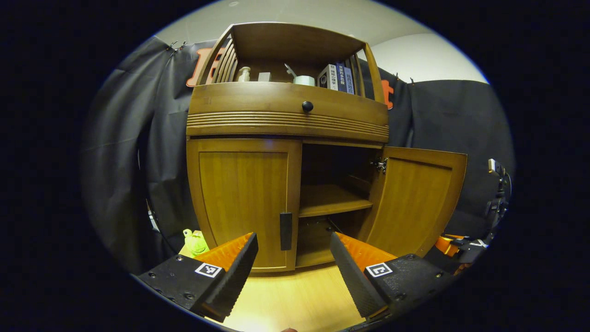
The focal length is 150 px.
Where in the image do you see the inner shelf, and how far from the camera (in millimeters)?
[329, 200], 471 millimeters

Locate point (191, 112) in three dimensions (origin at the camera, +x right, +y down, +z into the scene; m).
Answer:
(-0.230, -0.139, 0.252)

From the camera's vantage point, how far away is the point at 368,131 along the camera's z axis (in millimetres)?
345

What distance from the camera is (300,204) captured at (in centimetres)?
44.1

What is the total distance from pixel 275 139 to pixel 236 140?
3.32 inches

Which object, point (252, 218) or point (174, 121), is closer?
point (252, 218)

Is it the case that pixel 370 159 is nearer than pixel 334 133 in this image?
No

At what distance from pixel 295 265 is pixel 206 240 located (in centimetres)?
31.6

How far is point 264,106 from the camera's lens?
28.8 cm

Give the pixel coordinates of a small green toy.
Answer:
(194, 240)

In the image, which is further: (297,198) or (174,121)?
(174,121)

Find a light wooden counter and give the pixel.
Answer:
(295,299)

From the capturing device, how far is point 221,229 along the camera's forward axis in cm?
32.7

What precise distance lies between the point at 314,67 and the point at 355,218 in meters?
0.853

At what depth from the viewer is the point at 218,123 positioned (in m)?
0.272

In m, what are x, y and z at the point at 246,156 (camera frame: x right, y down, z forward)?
(-0.102, -0.026, 0.306)

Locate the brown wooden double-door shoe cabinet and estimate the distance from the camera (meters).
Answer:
[286, 115], 0.300 meters

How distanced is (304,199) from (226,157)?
0.993 feet

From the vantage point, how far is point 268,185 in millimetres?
331

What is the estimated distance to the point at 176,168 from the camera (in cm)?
57.1

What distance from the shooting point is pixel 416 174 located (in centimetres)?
26.2
